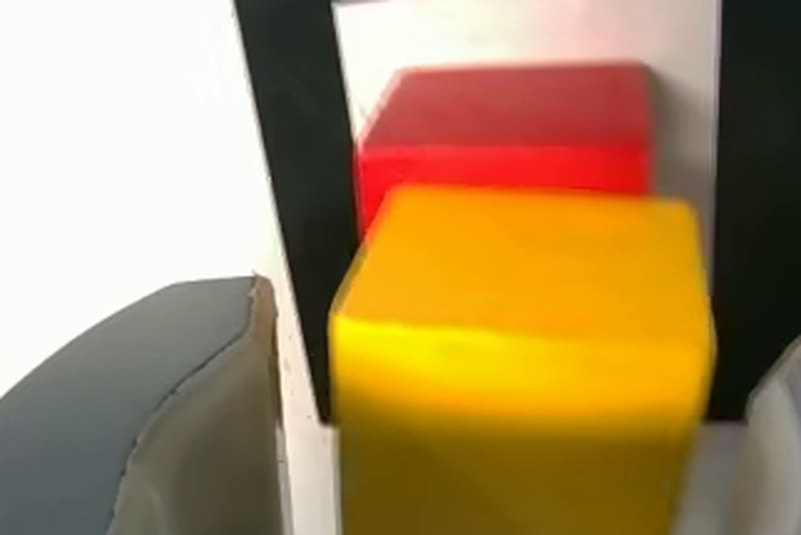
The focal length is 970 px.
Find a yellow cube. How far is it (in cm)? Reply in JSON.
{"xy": [523, 337], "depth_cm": 10.1}
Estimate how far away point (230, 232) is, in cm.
19.8
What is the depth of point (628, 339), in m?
0.099
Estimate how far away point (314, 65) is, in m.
0.175
